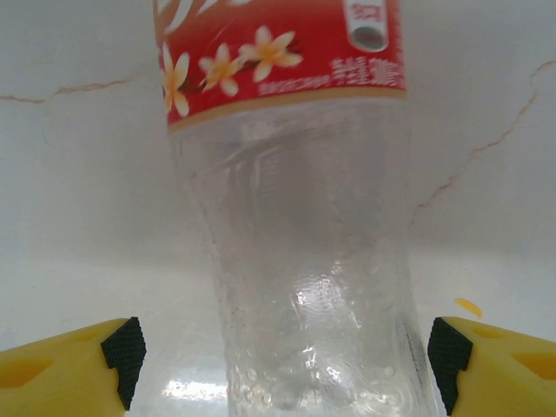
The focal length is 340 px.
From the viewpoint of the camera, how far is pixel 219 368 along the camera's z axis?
13.3 centimetres

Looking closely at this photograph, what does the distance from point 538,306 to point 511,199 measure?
45mm

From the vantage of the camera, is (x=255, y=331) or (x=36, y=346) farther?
(x=255, y=331)

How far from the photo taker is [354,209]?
0.406 ft

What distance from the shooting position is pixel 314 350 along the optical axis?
0.129 m

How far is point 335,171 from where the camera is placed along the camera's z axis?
0.395ft

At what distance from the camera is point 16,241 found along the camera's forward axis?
0.126m

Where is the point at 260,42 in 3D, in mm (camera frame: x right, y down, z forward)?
(-3, -31, 63)

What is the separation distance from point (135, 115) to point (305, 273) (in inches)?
3.31

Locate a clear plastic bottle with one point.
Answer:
(295,261)

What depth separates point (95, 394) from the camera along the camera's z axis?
0.073 m

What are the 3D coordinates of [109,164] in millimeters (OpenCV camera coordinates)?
(-62, -16, 124)

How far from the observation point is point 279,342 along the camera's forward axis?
0.129m

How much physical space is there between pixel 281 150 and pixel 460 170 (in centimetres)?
6.9

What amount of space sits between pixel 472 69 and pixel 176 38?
0.108 meters

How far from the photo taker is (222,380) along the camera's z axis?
0.133 m
